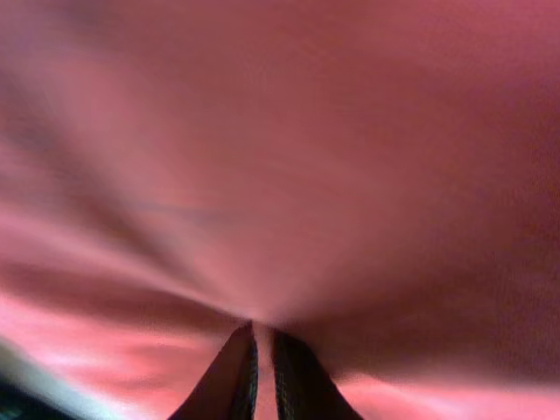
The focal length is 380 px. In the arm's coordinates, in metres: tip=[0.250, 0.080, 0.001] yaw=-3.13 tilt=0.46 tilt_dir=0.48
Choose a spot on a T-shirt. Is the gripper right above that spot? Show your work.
T-shirt: pixel (336, 170)
Spot straight below the gripper: (279, 318)
Offset right in the image ≈ 0.010 m
Offset up in the image ≈ 0.049 m
Image right, in the arm's axes = (cos(yaw), sin(yaw)) = (cos(-3.13), sin(-3.13)) = (-1.000, -0.012)
Image up, in the arm's axes = (-sin(yaw), cos(yaw)) = (0.012, -1.000)
Move = offset right × image right + offset up × image up = 0.010 × (-1.000, -0.012) + 0.049 × (0.012, -1.000) = (-0.009, -0.049) m
Goal = tip + move = (0.250, 0.080) + (-0.009, -0.049) = (0.241, 0.031) m
Length of the move = √((-0.009)² + (-0.049)²) = 0.050 m
Lined up (within 0.02 m)? 0.050 ≥ 0.02, so no
